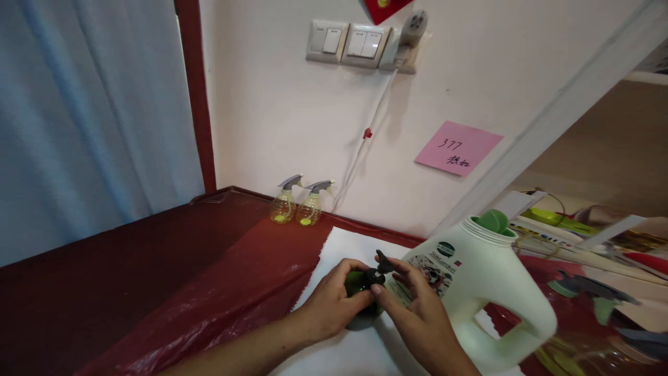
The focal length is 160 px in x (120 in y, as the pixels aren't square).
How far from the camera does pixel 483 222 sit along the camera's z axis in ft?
0.76

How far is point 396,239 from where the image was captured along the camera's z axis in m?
0.53

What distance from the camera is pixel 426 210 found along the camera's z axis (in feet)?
1.67

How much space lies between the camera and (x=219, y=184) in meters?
0.67

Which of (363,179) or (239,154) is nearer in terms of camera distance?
(363,179)

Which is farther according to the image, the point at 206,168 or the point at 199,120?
the point at 206,168

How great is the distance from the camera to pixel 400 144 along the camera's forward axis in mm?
439

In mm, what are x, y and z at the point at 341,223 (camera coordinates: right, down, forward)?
(43, 160, 547)

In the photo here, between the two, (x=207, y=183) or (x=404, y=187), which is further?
(x=207, y=183)

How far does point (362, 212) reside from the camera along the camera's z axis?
0.56 m

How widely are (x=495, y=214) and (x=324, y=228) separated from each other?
0.40 metres

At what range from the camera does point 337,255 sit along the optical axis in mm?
408

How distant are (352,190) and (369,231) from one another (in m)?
0.19

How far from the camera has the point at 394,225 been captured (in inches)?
22.17

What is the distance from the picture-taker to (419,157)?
0.44m

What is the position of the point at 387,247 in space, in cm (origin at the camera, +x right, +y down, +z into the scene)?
(17.0, 22.9, 47.3)

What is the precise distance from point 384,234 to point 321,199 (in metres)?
0.26

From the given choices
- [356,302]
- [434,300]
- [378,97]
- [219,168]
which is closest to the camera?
[434,300]

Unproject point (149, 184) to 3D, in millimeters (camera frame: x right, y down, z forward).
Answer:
(-454, -9, 417)

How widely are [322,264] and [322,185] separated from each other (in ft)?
0.83

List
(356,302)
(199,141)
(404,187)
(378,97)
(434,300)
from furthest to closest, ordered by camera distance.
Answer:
(199,141) → (404,187) → (378,97) → (356,302) → (434,300)

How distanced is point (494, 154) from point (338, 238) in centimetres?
49.2

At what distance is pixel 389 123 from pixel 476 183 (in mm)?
315
